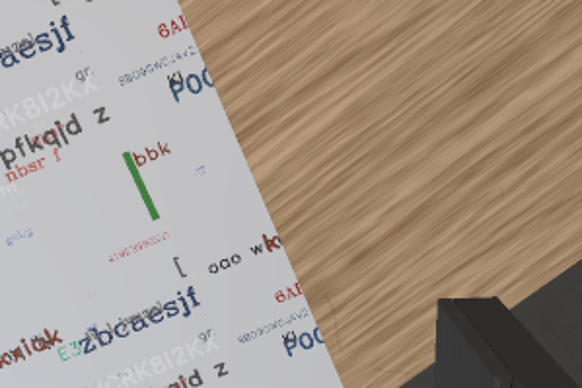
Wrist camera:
how far to the sheet of paper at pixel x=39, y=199 from the fingertips Answer: 27.9 cm
Please report the left/right offset of the spot at pixel x=291, y=133 from the gripper. Answer: Right 6.2 cm
Would the hand remain short of the spot at pixel x=291, y=133 following a 60 cm forward move along its axis? (Y/N) Answer: N
